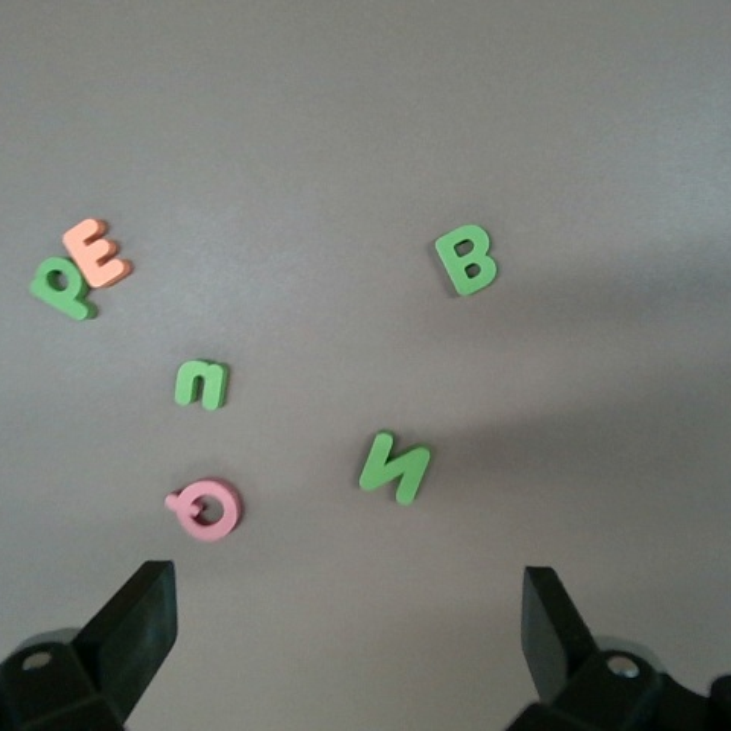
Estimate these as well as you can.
Should the end effector go left or right so it's aligned with the green letter at x=471, y=270? Return JSON.
Answer: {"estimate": "right"}
Robot, how far up or down in your own frame do you need to shift to line up with the green letter at x=471, y=270? (in mm) Return JSON. Count up as positive.
Answer: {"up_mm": 101}
What advance is still needed to bring the fingertips level with the green letter at x=471, y=270? (in mm) Return JSON.
Answer: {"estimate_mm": 140}
